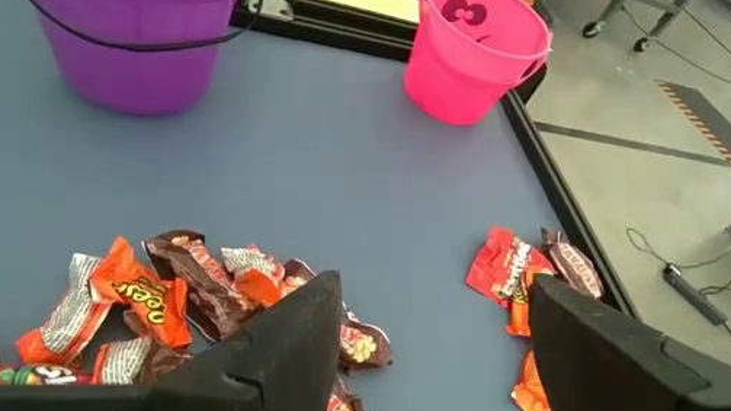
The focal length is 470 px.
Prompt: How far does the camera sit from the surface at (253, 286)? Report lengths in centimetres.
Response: 31

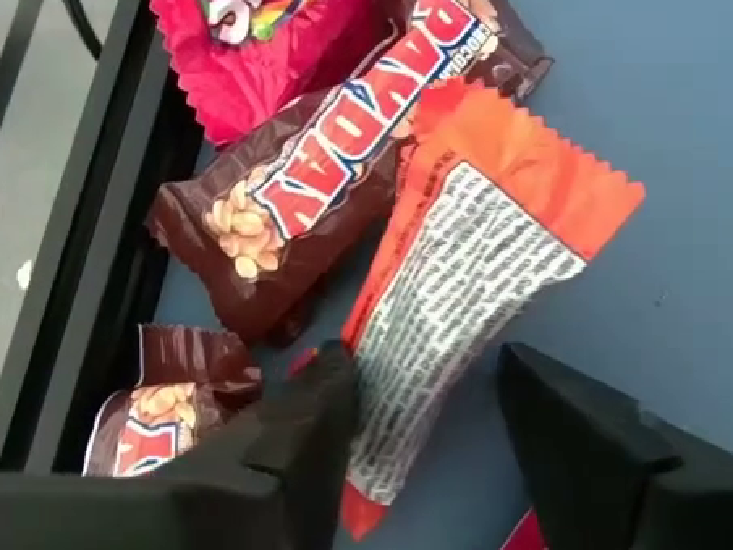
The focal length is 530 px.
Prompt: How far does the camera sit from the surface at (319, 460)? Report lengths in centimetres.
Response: 7

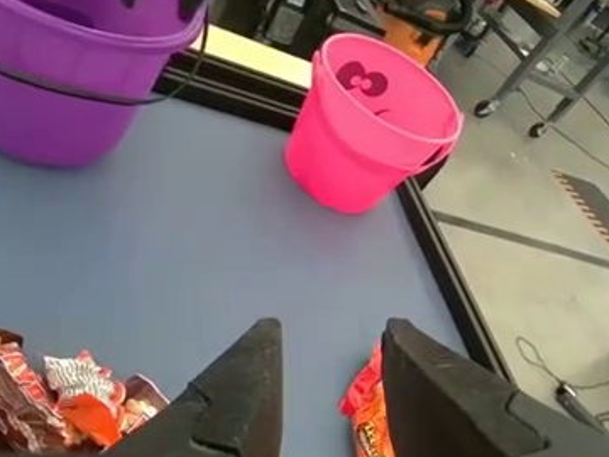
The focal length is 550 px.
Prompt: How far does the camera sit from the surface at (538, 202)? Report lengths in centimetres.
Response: 313

